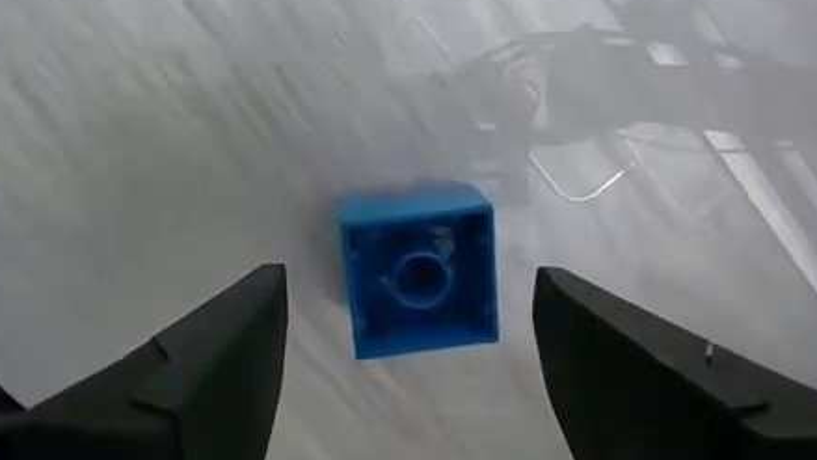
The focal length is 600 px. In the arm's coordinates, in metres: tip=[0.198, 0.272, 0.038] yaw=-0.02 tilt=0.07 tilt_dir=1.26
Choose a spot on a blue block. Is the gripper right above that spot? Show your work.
Blue block: pixel (414, 270)
Going straight down, the gripper lands at: (406, 242)
Gap right in the picture ≈ 0.001 m
Gap up in the picture ≈ -0.007 m
Picture right, in the arm's axes = (cos(yaw), sin(yaw)) = (cos(-0.02), sin(-0.02)) = (1.000, -0.020)
Picture up, in the arm's axes = (-sin(yaw), cos(yaw)) = (0.020, 1.000)
Move = gap right × picture right + gap up × picture up = 0.001 × (1.000, -0.020) + (-0.007) × (0.020, 1.000) = (0.001, -0.007) m
Target = tip + move = (0.198, 0.272) + (0.001, -0.007) = (0.199, 0.265) m
Length of the move = √(0.001² + (-0.007)²) = 0.007 m
Lined up (within 0.02 m)? 0.007 < 0.02, so yes
